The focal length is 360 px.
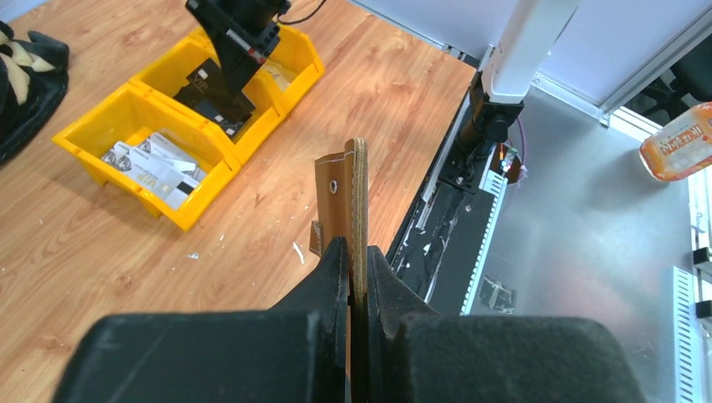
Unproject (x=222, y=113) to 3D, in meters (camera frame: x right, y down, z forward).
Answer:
(-0.218, -0.143, 0.565)

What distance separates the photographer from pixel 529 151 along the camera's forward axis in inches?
27.50

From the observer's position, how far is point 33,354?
39.1cm

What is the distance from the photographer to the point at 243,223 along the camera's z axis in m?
0.509

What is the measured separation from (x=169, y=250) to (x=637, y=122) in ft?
3.150

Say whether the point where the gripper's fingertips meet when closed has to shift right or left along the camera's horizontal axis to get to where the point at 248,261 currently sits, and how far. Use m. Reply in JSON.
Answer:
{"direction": "left", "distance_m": 0.153}

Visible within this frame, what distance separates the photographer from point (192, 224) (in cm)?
46.5

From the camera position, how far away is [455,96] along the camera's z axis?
721 mm

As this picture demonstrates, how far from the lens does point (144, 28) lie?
626 millimetres

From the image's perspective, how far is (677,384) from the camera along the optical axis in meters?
0.543

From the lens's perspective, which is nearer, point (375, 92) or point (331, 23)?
point (375, 92)

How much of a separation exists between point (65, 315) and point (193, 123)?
0.886ft

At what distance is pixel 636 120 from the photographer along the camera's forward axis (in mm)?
804

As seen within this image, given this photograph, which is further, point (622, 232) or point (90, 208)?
point (622, 232)

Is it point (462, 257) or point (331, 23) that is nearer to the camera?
point (462, 257)

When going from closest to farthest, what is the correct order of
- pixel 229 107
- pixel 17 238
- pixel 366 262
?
pixel 366 262
pixel 17 238
pixel 229 107

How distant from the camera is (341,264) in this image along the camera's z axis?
0.374ft

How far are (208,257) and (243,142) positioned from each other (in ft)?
0.546

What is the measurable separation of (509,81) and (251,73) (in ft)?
1.126

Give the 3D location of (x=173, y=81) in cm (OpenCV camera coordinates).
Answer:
(-28.9, -19.0, 55.0)

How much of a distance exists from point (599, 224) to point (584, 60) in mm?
355

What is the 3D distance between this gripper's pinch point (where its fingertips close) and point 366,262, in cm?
3.6

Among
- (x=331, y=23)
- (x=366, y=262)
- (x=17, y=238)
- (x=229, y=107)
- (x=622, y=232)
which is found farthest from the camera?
(x=331, y=23)

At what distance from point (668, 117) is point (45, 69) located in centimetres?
280.0

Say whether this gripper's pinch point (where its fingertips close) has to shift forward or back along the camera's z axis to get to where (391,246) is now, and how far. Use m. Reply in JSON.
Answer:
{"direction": "forward", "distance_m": 0.396}

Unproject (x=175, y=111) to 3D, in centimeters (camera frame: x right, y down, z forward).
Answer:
(-24.7, -12.5, 47.7)

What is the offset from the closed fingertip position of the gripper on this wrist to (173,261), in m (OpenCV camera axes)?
(-0.243, 0.054, 0.316)
